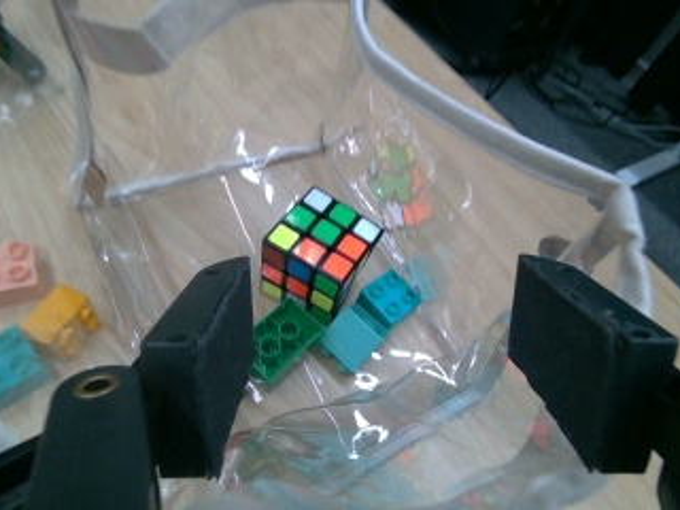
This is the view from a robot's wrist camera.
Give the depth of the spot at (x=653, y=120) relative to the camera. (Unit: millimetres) 1881
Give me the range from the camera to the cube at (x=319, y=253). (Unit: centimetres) 27.6
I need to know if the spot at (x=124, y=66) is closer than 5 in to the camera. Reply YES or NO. NO
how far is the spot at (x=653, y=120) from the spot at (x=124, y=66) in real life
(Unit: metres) 2.230
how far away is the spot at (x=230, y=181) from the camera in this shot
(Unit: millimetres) 366
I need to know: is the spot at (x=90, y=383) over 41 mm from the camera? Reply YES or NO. YES
